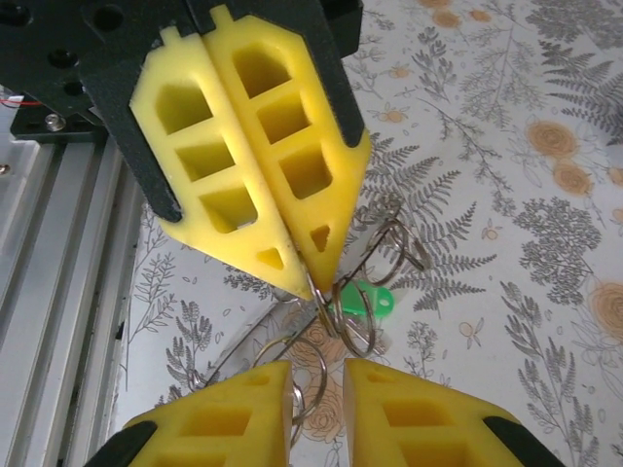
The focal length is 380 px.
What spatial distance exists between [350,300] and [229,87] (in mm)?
175

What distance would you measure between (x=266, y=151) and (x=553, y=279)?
23.9 cm

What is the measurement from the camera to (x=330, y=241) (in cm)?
8.9

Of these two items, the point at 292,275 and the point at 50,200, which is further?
the point at 50,200

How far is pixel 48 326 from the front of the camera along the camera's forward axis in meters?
0.224

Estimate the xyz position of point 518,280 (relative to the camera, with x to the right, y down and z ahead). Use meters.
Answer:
(0.133, 0.031, 0.245)

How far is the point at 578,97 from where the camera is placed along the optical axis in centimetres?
33.6

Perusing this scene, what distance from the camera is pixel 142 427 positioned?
62 mm

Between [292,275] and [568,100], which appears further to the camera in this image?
[568,100]

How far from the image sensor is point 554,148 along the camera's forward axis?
1.001 ft

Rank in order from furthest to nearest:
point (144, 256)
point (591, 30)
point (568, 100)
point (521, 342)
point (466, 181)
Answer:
point (591, 30), point (568, 100), point (466, 181), point (144, 256), point (521, 342)

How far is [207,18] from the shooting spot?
77 mm

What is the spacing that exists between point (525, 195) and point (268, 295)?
0.662 feet

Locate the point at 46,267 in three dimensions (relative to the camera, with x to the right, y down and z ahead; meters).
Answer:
(-0.172, 0.022, 0.242)

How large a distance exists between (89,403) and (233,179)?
20.2 cm

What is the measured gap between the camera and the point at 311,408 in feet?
0.662

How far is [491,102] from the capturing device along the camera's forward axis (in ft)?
1.081

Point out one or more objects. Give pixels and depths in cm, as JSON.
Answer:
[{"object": "green-tagged key", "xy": [369, 301], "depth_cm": 23.3}]
